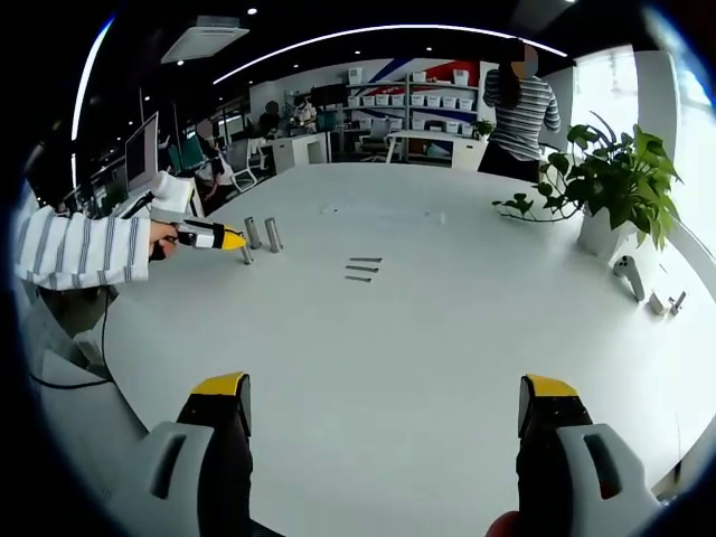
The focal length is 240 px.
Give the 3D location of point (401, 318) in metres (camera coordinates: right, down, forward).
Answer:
(0.036, 0.055, 0.294)

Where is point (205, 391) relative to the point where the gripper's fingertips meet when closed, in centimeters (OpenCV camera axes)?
(-6.2, -2.1, -6.6)

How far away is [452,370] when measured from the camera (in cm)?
23.0

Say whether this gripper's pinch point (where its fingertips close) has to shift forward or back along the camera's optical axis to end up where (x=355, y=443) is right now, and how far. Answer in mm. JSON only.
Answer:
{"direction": "forward", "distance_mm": 48}

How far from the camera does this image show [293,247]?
1.452 ft

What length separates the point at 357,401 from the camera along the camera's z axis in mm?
209

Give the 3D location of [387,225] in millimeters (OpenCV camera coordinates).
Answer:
(32, -105, 501)

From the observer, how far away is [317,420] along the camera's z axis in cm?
19.2

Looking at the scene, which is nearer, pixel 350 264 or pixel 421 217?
pixel 350 264

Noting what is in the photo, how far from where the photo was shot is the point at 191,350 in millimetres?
246

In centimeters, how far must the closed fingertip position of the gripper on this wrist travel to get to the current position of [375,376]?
11.4

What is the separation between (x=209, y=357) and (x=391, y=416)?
0.235m

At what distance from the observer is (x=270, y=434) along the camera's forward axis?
174mm

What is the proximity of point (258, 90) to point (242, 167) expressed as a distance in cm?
413.9

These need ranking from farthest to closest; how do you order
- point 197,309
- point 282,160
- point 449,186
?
1. point 282,160
2. point 449,186
3. point 197,309

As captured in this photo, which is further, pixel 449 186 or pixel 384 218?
pixel 449 186

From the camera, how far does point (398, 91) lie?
4.120 metres

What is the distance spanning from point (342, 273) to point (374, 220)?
195mm

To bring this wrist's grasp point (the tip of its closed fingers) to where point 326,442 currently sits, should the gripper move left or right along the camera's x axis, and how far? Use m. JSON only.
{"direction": "left", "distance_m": 0.046}

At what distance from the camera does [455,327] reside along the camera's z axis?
27.7 centimetres

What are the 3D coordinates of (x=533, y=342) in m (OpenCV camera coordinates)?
(0.204, 0.087, 0.243)

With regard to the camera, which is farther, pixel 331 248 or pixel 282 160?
pixel 282 160

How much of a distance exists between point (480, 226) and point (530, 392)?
494mm

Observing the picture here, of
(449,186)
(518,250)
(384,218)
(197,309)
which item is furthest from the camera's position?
(449,186)

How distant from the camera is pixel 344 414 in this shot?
197mm

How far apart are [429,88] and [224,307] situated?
558.7 centimetres

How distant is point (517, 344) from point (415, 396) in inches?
5.74
